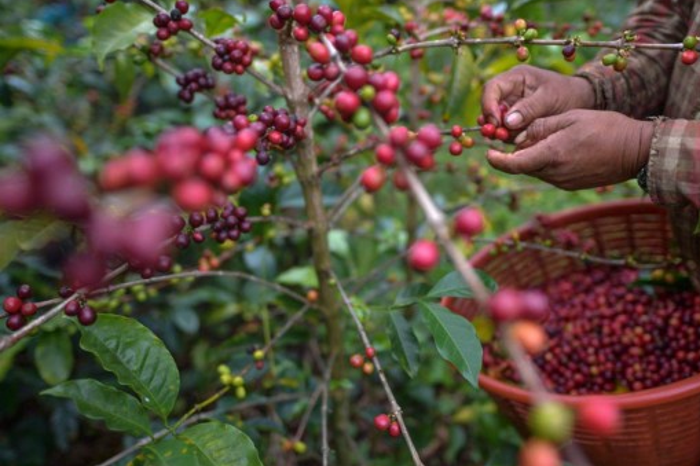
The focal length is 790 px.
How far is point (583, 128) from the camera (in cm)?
63.2
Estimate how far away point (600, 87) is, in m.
0.794
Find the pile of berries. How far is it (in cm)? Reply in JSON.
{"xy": [611, 333], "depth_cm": 89.0}
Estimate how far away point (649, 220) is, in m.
0.951
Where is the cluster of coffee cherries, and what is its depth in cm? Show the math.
Location: (190, 165)
Edge pixels: (101, 176), (252, 158)
Size in the image = √((252 - 101)² + (176 - 158)²) = 152 px
Physical size ≈ 8.3 cm
Depth = focal length × physical size / size in the image = 790 × 8.3 / 152 = 43.1 cm
